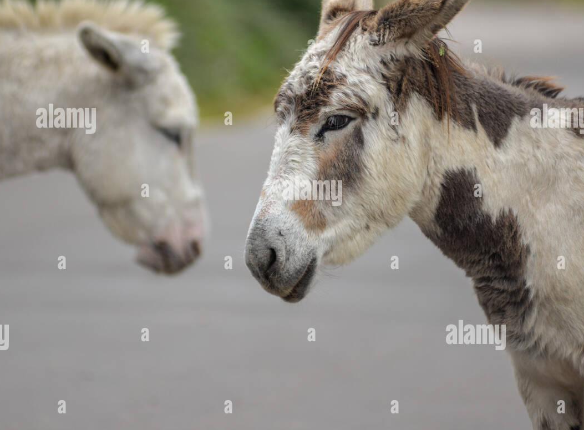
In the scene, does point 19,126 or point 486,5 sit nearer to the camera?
point 19,126

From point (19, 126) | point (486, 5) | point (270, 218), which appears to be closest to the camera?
point (270, 218)

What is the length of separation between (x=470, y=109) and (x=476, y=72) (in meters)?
0.23

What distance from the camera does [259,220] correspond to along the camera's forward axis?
9.36 ft

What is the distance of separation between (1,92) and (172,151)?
1.06 metres

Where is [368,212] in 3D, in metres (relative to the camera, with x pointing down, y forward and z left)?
(-0.01, 2.96, -0.27)

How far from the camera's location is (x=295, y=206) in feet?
9.39

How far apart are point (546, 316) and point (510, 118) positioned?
745mm

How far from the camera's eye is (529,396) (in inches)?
130

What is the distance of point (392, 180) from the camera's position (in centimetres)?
292

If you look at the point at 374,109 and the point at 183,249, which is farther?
the point at 183,249

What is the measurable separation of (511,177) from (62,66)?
2.96 metres

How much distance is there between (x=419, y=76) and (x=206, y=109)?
12.6 m

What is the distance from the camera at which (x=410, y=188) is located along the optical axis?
116 inches

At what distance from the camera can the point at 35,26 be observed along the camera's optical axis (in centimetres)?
498

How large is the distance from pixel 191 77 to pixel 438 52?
1302cm

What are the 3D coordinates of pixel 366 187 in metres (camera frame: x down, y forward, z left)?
(-0.10, 2.93, -0.26)

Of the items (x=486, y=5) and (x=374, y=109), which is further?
(x=486, y=5)

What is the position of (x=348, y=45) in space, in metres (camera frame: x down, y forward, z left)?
(-0.61, 2.96, -0.20)

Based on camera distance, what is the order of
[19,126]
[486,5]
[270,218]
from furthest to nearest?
[486,5] > [19,126] > [270,218]

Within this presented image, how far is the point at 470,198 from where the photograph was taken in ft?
9.89

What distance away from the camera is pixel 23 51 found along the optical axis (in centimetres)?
485

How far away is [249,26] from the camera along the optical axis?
18.4 metres
